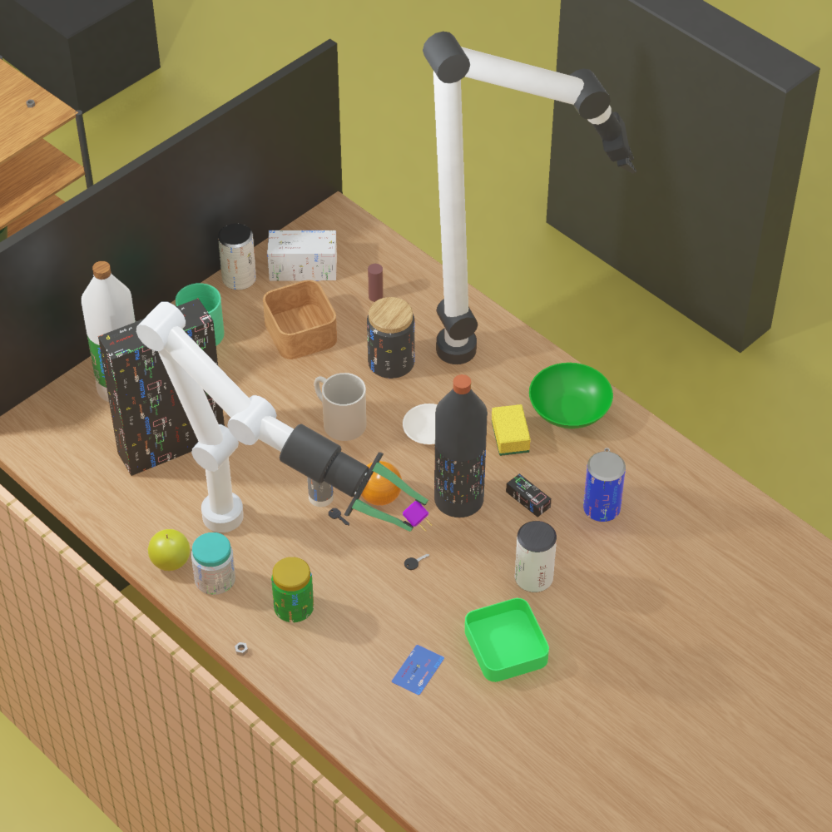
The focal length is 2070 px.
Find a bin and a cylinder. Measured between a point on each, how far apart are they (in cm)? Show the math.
Bin: pixel (299, 319), depth ≈ 395.2 cm
Cylinder: pixel (375, 282), depth ≈ 394.5 cm
Gap across the image ≈ 16.0 cm
Depth gap = 395.2 − 394.5 = 0.7 cm
Distance = √(gap across the image² + depth gap²) = √(16.0² + 0.7²) = 16.0 cm
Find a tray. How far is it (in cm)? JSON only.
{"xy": [506, 640], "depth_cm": 347.0}
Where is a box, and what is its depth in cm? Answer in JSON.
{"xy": [151, 393], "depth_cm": 357.6}
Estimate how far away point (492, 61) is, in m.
3.365
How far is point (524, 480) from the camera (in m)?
3.664
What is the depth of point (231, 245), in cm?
391.4
